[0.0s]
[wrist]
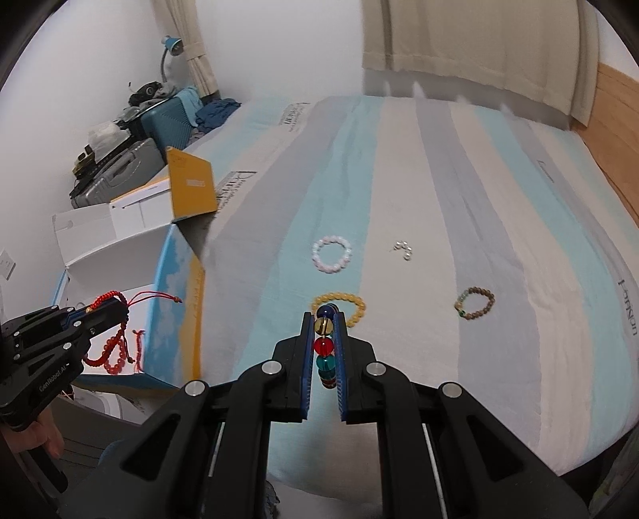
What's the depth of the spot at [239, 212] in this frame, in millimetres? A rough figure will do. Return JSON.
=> {"value_mm": 507}
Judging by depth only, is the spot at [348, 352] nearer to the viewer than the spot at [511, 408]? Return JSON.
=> {"value": true}
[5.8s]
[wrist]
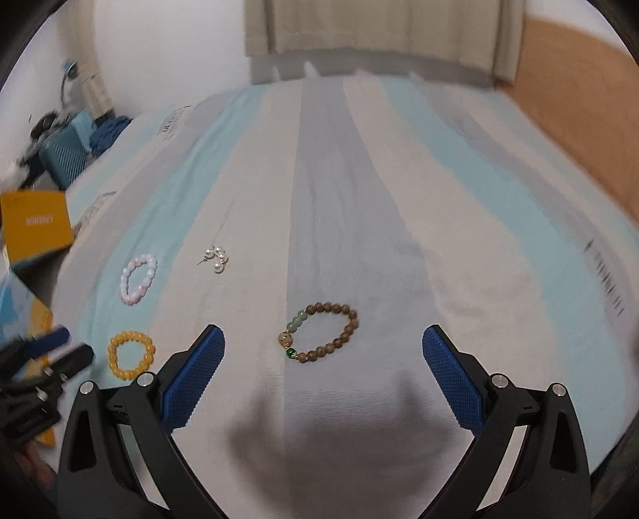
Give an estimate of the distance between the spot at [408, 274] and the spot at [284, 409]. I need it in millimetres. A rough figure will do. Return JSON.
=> {"value_mm": 172}
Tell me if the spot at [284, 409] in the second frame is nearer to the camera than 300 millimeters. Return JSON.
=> {"value": true}
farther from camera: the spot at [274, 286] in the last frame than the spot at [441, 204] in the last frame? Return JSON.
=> {"value": false}
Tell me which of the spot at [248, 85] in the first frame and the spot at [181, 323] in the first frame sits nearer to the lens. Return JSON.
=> {"value": "spot at [181, 323] in the first frame"}
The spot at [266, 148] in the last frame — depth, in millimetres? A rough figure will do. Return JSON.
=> {"value_mm": 459}
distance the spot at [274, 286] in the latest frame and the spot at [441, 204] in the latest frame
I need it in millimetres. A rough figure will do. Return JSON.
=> {"value_mm": 252}
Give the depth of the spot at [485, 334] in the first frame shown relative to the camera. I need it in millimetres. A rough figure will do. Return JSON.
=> {"value_mm": 277}
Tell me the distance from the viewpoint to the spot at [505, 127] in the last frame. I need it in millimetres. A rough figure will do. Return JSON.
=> {"value_mm": 593}
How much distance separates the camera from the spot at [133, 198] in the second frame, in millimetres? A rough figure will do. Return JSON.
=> {"value_mm": 384}
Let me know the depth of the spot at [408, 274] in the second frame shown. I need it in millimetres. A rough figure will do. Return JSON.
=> {"value_mm": 241}
